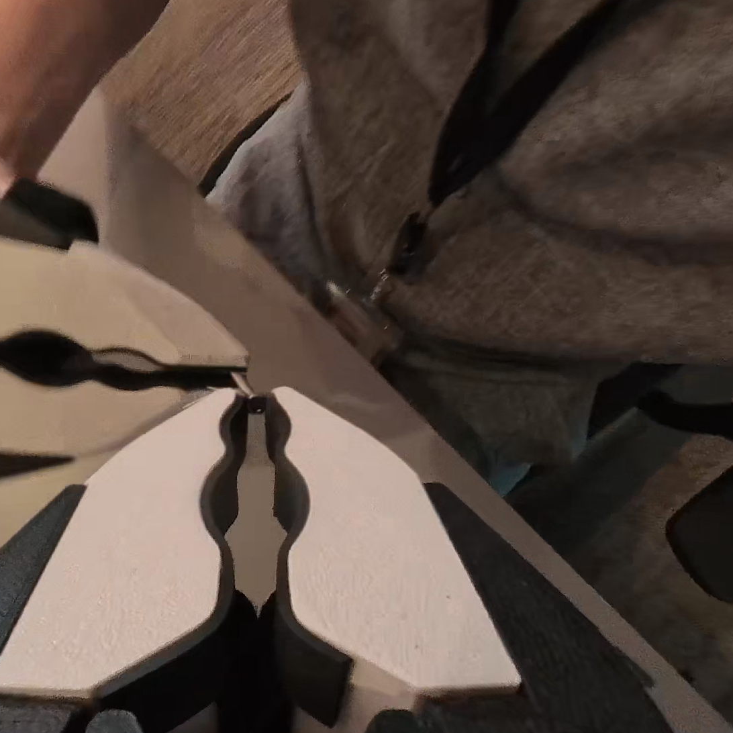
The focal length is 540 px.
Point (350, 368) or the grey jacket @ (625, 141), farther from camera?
point (350, 368)

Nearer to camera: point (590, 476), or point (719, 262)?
point (719, 262)

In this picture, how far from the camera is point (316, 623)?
2.6 inches

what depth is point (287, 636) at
2.6 inches

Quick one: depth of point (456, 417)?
19.2 inches

